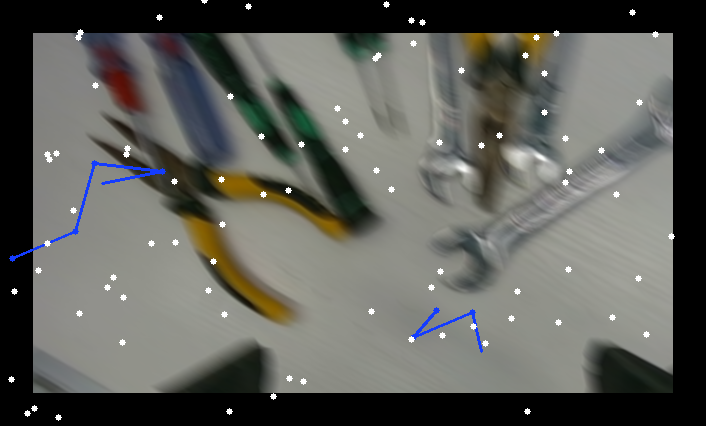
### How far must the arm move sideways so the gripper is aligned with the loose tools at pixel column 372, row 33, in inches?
Just about 1.2 inches left.

